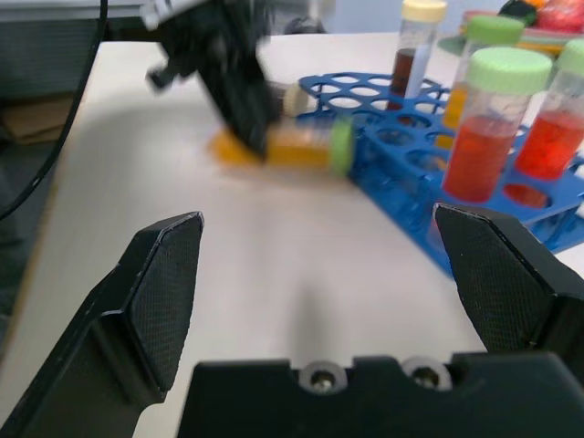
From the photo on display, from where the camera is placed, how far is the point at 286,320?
0.19 meters

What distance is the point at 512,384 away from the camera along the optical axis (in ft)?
0.15

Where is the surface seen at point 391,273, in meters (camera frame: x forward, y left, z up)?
(0.216, -0.062, -0.033)

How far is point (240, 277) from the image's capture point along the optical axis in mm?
208

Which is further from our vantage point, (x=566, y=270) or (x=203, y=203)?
(x=203, y=203)

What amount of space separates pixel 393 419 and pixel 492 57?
7.01 inches

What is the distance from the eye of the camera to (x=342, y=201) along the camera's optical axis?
27.0 cm

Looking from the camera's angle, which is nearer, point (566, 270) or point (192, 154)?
point (566, 270)

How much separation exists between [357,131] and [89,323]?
9.35 inches

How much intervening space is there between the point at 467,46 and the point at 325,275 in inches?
7.11

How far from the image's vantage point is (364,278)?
0.693 ft

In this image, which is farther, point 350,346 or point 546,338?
point 350,346

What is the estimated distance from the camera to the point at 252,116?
0.25 m

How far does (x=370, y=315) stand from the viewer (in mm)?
191

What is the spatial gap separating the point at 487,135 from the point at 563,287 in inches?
5.54

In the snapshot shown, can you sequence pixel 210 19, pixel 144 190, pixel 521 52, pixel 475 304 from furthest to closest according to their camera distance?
pixel 144 190 → pixel 210 19 → pixel 521 52 → pixel 475 304

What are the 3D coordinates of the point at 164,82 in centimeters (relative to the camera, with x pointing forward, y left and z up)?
(26.4, 9.1, 10.0)

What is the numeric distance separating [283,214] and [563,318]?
0.656 feet

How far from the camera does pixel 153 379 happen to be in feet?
0.22

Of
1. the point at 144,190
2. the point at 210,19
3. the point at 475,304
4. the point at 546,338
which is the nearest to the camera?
the point at 546,338

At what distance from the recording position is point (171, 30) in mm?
229

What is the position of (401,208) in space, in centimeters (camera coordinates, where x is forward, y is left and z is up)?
(25.6, -8.0, 0.7)
